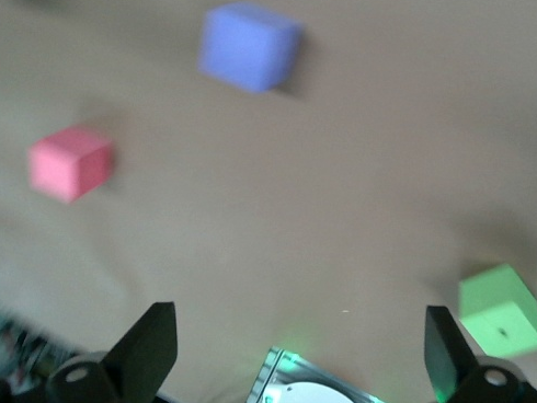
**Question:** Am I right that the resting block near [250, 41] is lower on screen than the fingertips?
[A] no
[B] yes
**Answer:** A

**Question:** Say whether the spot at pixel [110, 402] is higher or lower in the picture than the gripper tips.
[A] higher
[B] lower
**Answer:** B

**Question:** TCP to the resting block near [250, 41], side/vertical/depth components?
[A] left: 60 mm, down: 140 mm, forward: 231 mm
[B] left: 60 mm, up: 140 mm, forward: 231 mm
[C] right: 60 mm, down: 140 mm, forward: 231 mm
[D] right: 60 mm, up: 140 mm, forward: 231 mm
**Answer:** B

